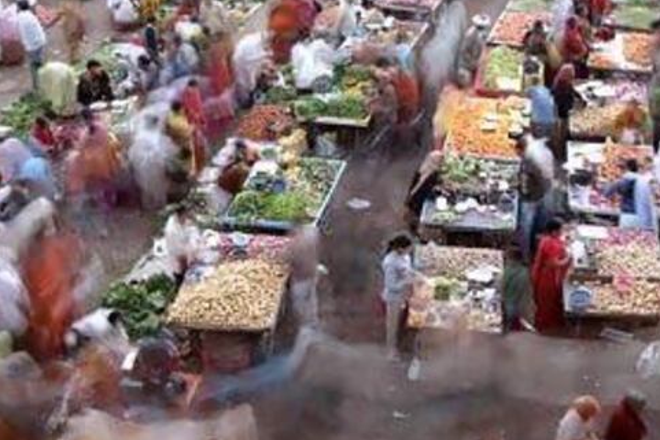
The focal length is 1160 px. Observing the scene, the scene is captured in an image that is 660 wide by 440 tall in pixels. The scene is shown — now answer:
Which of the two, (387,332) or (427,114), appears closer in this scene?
(387,332)

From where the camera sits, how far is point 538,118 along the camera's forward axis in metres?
16.5

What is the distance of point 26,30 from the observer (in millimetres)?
19625

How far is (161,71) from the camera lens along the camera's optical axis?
1810 centimetres

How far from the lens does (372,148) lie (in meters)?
17.7

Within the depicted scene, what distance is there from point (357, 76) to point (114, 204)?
14.3ft

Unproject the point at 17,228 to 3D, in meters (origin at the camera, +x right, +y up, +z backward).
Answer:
(-3.66, -0.10, -13.72)

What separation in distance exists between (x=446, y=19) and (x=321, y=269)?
271 inches

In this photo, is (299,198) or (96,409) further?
(299,198)

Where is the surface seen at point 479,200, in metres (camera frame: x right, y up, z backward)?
(1.94, 0.25, -15.01)

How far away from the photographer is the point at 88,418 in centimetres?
1126

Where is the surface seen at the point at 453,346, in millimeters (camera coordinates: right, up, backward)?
(1401, -1432, -13073)

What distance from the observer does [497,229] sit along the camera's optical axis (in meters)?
14.5

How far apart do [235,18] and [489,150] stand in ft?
24.8

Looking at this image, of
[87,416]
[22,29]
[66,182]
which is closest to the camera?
[87,416]

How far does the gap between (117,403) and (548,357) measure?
16.2 ft

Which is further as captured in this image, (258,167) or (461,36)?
(461,36)

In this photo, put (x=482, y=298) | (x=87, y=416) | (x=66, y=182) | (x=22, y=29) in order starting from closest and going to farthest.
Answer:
(x=87, y=416)
(x=482, y=298)
(x=66, y=182)
(x=22, y=29)

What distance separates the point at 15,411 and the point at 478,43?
10.2m

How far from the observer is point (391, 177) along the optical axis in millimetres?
17277

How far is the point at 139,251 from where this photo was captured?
1562cm

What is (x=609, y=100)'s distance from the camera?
17594 millimetres

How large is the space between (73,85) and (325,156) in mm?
4068
